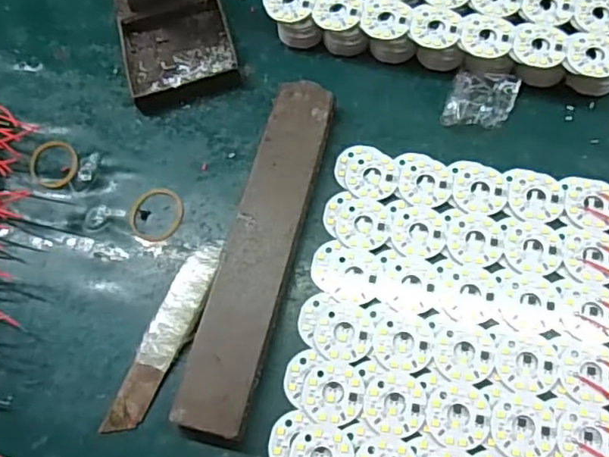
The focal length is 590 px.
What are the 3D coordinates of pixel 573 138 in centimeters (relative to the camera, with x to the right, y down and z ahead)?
(15.8, -5.3, 33.9)

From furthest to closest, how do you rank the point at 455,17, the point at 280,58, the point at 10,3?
the point at 10,3 → the point at 280,58 → the point at 455,17

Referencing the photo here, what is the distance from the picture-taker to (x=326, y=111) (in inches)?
13.75

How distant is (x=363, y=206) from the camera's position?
13.19 inches

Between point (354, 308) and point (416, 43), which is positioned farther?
point (416, 43)

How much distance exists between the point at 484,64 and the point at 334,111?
0.095 metres

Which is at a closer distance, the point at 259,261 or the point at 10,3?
the point at 259,261

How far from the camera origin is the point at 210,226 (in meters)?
0.344

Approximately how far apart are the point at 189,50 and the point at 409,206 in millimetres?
180

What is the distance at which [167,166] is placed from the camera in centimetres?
36.4

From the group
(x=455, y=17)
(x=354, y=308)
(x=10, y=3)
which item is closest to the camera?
(x=354, y=308)

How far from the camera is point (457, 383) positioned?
0.956 ft

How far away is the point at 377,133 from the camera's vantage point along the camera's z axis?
0.357 metres

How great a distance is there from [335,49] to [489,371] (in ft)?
0.707

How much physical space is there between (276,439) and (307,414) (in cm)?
1.9

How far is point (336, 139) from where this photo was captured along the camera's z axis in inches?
14.12

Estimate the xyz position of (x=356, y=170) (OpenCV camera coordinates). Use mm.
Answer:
(30, -34, 344)

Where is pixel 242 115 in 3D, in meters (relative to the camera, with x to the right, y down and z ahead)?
(-0.039, -0.070, 0.372)

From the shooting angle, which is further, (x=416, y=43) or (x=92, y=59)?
(x=92, y=59)

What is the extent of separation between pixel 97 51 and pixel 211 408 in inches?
10.03

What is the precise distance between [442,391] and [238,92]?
21.8cm

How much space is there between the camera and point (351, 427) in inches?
11.42

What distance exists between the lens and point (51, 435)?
12.19 inches
